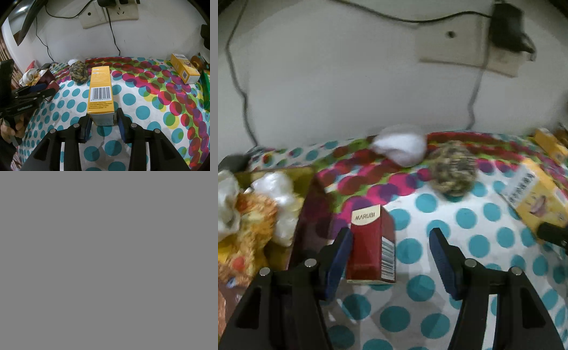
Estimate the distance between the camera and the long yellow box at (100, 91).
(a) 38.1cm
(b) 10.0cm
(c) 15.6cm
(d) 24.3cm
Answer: b
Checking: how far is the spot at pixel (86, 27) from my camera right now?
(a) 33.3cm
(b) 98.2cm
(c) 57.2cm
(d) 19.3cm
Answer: d
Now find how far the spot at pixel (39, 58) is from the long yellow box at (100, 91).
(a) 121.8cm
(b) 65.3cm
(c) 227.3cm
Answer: b
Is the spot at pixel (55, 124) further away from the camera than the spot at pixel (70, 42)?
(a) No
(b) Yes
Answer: a
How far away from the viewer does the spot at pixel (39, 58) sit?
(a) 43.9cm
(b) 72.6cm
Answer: a
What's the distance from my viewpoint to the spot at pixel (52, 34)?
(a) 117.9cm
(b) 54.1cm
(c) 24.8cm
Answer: c
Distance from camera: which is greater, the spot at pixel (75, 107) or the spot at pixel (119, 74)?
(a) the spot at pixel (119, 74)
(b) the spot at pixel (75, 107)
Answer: a
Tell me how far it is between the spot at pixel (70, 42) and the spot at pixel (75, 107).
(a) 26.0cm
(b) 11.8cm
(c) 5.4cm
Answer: a
